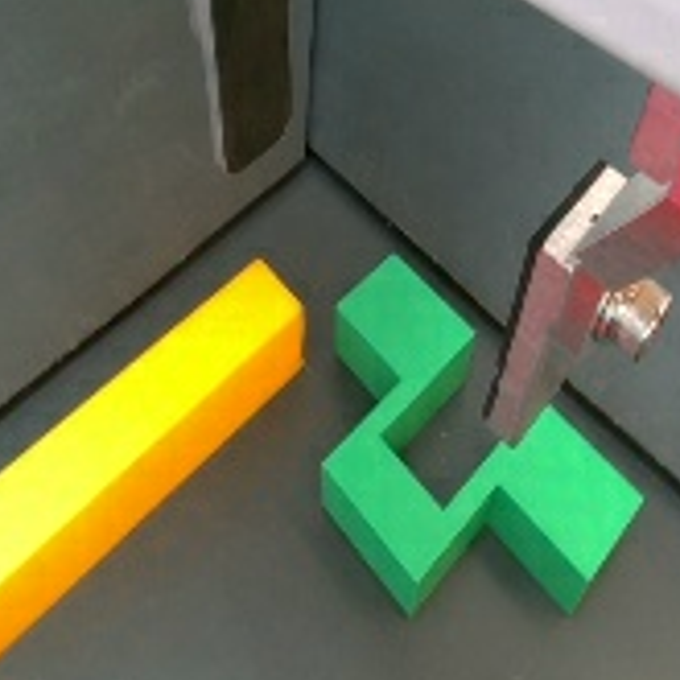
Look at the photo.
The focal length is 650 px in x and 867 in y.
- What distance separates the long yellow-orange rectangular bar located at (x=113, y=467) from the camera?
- 11.3 in
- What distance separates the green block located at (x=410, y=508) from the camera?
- 11.3 in
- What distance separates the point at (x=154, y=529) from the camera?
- 12.3 in
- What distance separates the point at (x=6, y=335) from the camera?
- 13.2 in
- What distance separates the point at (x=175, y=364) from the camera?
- 12.4 in
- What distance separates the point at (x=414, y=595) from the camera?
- 11.0 in
